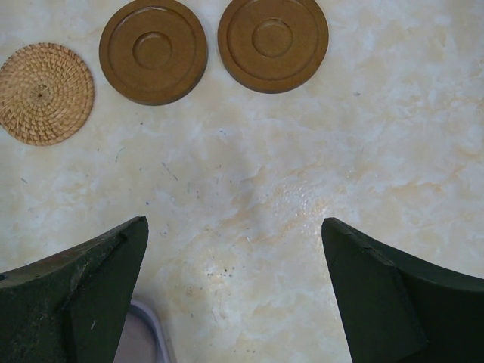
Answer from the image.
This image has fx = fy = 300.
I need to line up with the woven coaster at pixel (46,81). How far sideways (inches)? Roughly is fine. 8 in left
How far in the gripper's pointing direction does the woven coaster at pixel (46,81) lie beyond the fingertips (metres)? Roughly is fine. About 0.20 m
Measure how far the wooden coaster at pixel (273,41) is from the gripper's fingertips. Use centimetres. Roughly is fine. About 22 cm
